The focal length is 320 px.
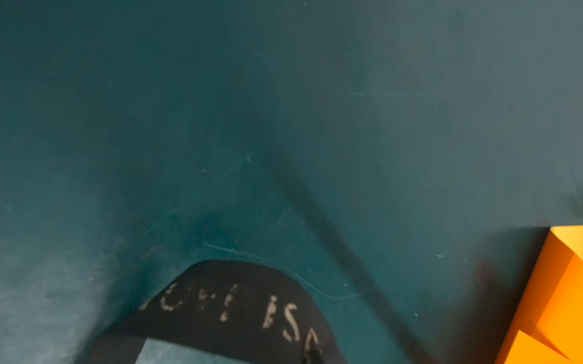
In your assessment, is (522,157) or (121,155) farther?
(522,157)

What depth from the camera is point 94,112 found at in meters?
0.137

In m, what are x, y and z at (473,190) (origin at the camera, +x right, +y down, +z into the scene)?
(0.131, 0.006, 0.227)

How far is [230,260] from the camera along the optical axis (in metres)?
0.156

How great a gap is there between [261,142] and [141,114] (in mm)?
55

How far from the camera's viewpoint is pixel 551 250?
0.817 ft

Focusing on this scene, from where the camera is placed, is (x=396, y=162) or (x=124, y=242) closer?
(x=124, y=242)

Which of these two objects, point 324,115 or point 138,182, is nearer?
point 138,182

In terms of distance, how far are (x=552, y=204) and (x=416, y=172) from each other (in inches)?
6.13

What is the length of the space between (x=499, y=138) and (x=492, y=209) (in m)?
0.050

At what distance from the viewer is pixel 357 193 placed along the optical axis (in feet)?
0.617

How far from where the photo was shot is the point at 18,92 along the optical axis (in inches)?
5.02

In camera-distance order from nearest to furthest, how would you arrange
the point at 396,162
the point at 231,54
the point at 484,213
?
the point at 231,54 → the point at 396,162 → the point at 484,213

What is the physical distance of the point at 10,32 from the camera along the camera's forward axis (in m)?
0.126

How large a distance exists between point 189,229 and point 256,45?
0.295ft

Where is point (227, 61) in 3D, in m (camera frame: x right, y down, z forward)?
(-0.031, -0.054, 0.158)

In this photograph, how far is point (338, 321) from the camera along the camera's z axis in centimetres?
18.5

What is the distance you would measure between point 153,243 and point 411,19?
189mm

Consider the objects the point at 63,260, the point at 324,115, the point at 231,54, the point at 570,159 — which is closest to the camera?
the point at 63,260

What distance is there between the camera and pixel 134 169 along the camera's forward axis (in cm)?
14.3

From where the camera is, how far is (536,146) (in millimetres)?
254

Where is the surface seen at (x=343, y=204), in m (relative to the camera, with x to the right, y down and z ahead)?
(0.030, 0.012, 0.185)

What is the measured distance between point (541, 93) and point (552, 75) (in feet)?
0.067
